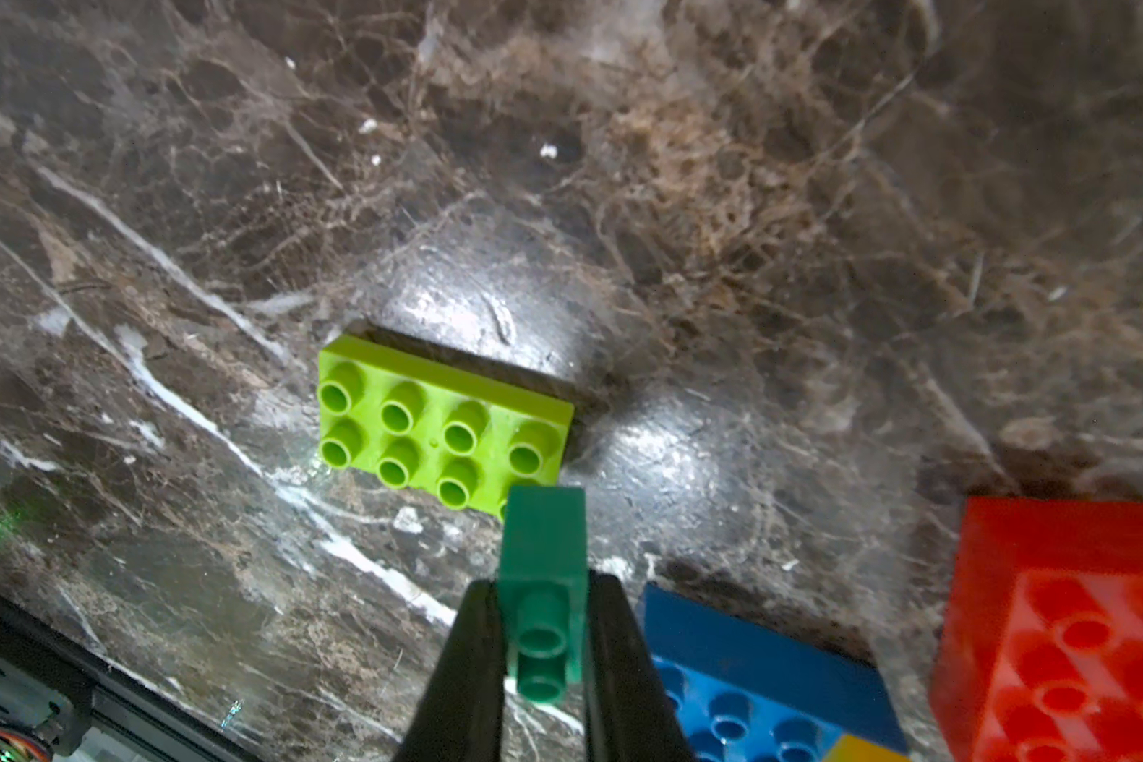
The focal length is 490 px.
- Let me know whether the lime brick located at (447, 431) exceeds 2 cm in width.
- Yes
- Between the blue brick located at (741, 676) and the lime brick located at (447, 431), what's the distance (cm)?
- Approximately 9.2 cm
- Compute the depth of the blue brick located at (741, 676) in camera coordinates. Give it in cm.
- Approximately 12.0 cm
